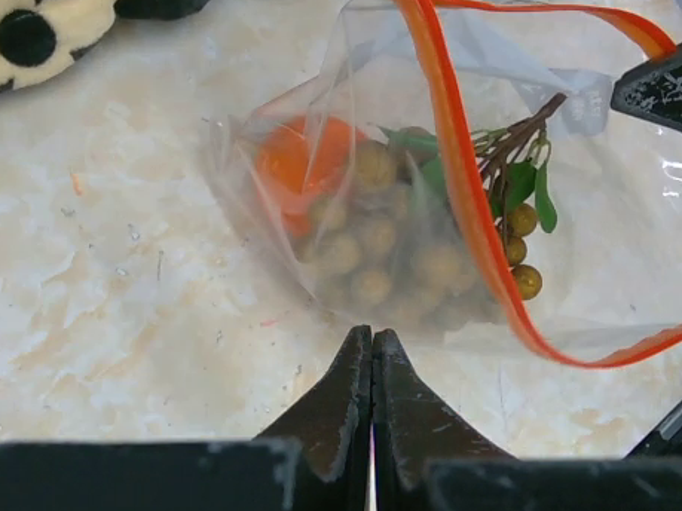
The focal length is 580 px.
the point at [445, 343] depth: 16 in
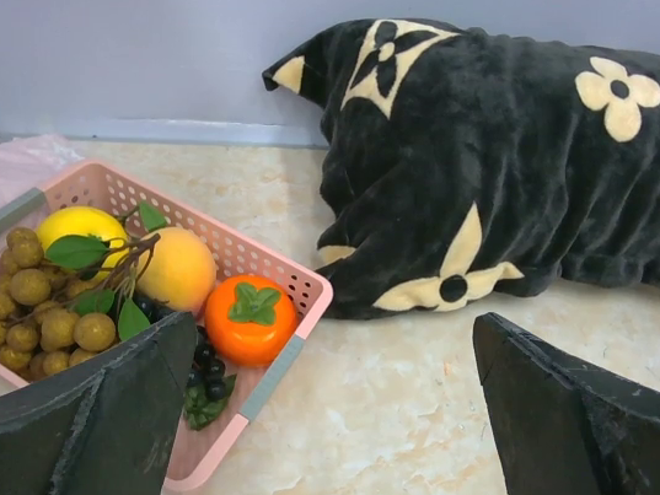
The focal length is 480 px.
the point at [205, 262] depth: 17 in
